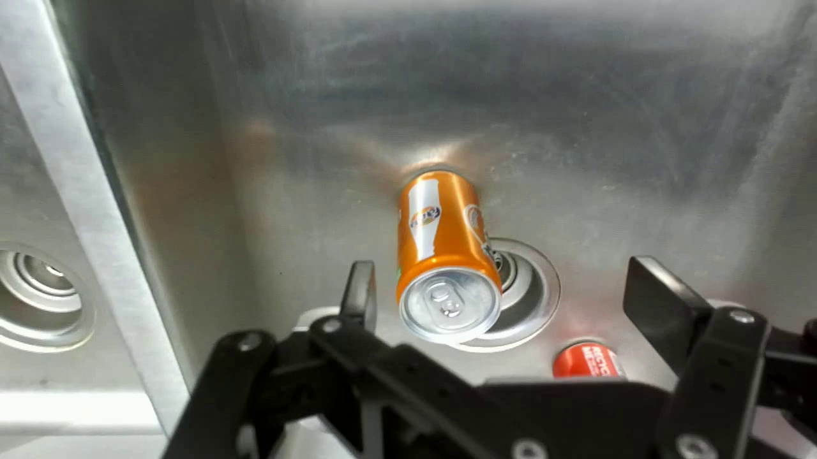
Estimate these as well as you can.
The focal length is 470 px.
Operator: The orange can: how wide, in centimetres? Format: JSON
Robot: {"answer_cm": 5.4}
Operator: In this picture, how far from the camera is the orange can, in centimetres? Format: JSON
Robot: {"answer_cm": 24.4}
